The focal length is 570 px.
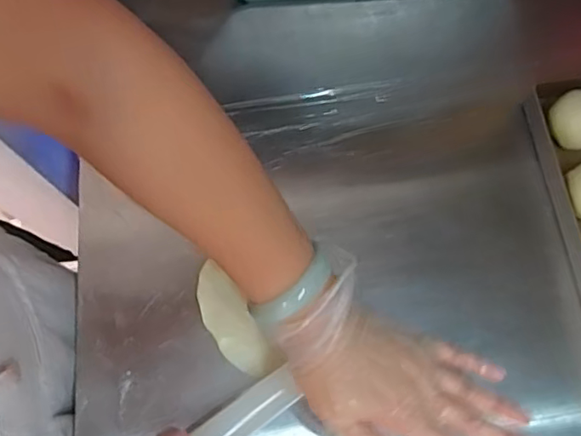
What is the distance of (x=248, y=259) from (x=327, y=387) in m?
0.11

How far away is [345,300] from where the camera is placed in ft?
1.13

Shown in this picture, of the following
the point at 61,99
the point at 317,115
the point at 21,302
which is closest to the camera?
the point at 61,99

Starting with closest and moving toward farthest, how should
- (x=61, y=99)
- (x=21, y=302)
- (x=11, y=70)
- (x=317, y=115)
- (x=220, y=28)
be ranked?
(x=11, y=70) < (x=61, y=99) < (x=21, y=302) < (x=317, y=115) < (x=220, y=28)

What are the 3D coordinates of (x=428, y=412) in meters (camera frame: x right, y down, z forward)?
(0.087, 0.123, 0.359)

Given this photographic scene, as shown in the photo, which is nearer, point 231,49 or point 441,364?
point 441,364

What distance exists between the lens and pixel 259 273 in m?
0.31

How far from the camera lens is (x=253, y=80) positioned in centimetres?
66.2

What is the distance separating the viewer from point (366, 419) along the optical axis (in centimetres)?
35.7

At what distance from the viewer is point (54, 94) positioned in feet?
0.73

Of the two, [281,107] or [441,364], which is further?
[281,107]

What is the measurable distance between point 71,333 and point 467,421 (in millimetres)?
322

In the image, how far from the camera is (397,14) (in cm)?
60.0

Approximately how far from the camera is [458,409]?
14.61 inches

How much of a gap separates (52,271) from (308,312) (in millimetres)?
281

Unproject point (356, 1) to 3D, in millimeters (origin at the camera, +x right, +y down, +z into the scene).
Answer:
(65, -216, 567)

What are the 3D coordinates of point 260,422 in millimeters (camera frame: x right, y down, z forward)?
(-22, 148, 409)

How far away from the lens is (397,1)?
1.889ft

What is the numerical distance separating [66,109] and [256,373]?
10.95 inches

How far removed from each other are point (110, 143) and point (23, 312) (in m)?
0.23

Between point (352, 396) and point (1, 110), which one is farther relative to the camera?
point (352, 396)

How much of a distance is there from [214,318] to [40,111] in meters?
0.26

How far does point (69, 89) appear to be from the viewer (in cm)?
21.9
